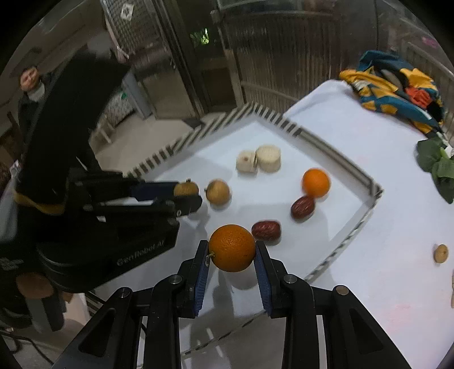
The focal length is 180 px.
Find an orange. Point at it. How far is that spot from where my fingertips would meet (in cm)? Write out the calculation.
Where the fingertips would meet: at (229, 250), depth ~ 12.9 cm
Orange: at (232, 247), depth ~ 10.2 cm
Forward = object depth - fingertip depth = 10.2 - 12.9 = -2.7 cm
Right of the fingertips ~ 0.1 cm
Down from the fingertips ~ -0.9 cm
Distance = sqrt(forward**2 + right**2 + down**2) = sqrt((-2.7)**2 + 0.1**2 + (-0.9)**2) = 2.8 cm
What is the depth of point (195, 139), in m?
0.238
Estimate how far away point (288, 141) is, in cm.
22.6
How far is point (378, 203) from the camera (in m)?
0.152
